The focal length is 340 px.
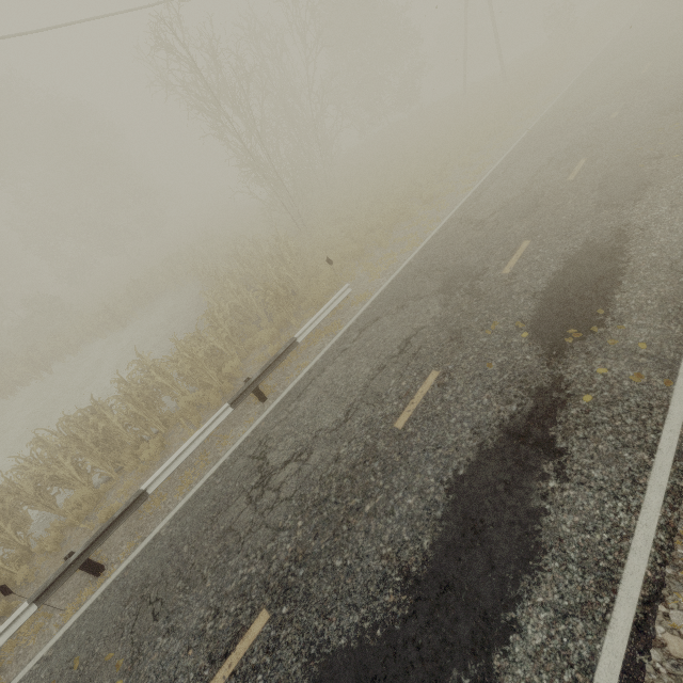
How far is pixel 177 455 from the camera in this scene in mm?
7859

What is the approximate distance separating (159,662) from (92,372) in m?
17.4

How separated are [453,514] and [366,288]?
8.16 meters

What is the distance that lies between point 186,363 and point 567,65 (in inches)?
1214

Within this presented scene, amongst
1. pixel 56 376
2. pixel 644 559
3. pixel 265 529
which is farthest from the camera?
pixel 56 376

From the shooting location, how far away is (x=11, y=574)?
325 inches

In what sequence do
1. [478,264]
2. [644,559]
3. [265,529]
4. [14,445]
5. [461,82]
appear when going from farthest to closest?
[461,82] > [14,445] > [478,264] > [265,529] > [644,559]

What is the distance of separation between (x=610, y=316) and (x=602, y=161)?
7.58 metres

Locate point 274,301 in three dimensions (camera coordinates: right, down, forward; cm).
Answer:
(-226, -135, 1155)

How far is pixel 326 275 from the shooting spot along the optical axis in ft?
45.0

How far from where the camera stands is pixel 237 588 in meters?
5.57

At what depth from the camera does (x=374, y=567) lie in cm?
495

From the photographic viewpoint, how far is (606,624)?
12.0ft

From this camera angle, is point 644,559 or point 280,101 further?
point 280,101

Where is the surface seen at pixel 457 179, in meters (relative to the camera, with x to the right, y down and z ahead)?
(5.43, -7.57, 16.00)

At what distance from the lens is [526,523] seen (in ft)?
15.1

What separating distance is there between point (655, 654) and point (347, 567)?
11.5 feet

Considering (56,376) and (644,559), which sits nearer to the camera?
(644,559)

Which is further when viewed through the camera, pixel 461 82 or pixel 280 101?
pixel 461 82

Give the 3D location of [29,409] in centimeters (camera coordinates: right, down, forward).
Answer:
(-1707, 371, 1867)

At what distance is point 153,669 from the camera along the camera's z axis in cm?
519

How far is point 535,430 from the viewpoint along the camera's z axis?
547 cm

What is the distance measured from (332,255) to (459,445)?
10589mm
